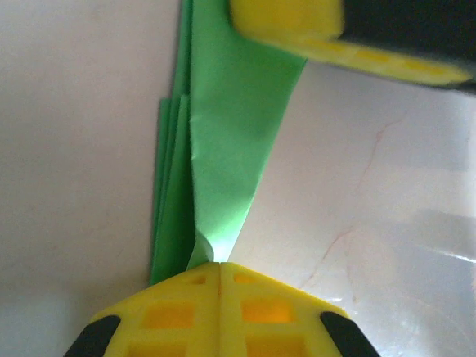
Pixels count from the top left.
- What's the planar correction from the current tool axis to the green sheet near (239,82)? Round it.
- Move 1 centimeter right and 5 centimeters up.
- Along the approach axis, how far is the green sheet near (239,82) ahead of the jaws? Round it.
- Roughly 3 centimeters ahead of the tips.
